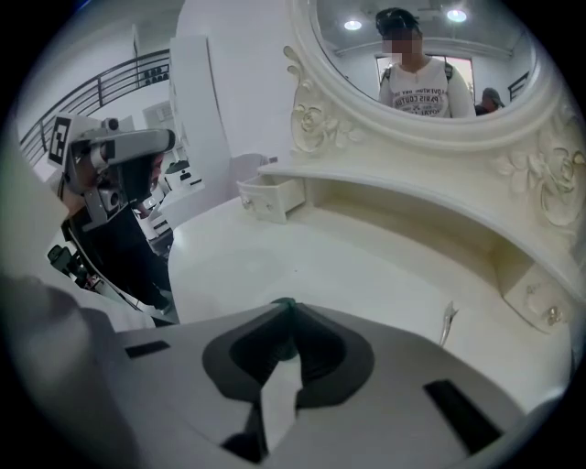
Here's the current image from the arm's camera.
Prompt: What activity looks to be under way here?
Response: Using hand-held grippers at a dressing table

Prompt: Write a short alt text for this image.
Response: Gripper camera view of an ornate white vanity

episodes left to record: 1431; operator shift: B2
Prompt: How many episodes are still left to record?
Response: There are 1431 episodes left to record.

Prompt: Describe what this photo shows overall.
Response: A fisheye wrist or gripper camera looks over a cream-white dressing table with carved floral decoration, small drawers and a rounded mirror. A person in a white top with lettering shows in the mirror, and another gripper-like device is on the left. A slim silvery utensil lies on the tabletop, and a black railing is visible in the background.

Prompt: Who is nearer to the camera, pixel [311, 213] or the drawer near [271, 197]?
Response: I'd say the drawer near [271, 197].

